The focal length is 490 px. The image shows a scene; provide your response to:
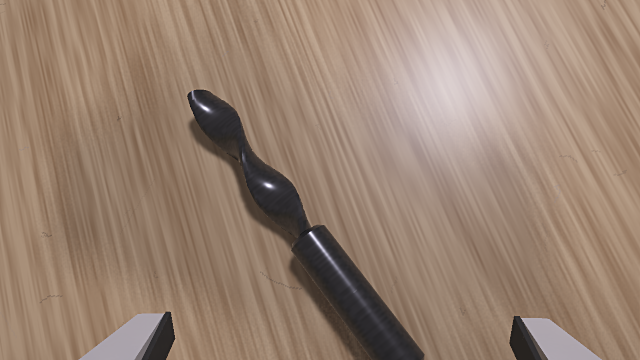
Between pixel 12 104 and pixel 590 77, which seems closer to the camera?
pixel 590 77

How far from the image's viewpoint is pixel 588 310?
134 mm

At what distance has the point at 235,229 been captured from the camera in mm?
152

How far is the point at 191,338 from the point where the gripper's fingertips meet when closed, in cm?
5.3

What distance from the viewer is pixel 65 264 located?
15.6cm

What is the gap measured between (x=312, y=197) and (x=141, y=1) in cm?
9.6

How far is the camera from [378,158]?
152mm

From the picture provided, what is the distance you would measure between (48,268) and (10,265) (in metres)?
0.013

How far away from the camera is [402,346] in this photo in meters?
0.127

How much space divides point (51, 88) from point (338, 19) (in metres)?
0.102

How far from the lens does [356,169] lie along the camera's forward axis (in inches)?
5.97

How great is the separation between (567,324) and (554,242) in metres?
0.022

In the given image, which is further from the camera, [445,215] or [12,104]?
[12,104]

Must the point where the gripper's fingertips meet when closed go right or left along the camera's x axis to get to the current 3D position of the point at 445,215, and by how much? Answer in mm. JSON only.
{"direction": "right", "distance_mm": 32}

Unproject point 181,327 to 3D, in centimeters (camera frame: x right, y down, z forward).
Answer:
(-4.1, 4.4, 14.7)

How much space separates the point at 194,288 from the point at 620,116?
0.137 metres

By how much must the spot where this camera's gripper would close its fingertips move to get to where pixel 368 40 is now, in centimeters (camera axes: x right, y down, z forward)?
(1.1, -8.0, 4.5)

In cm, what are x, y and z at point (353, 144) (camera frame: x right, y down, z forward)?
(1.0, -1.1, 15.4)

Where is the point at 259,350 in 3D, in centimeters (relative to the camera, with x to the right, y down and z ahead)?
(-1.7, 4.9, 14.2)

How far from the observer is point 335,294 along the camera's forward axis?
13.2 cm

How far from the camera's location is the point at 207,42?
0.169 m

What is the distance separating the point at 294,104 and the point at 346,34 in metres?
0.029

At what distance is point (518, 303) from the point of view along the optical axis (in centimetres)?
13.7
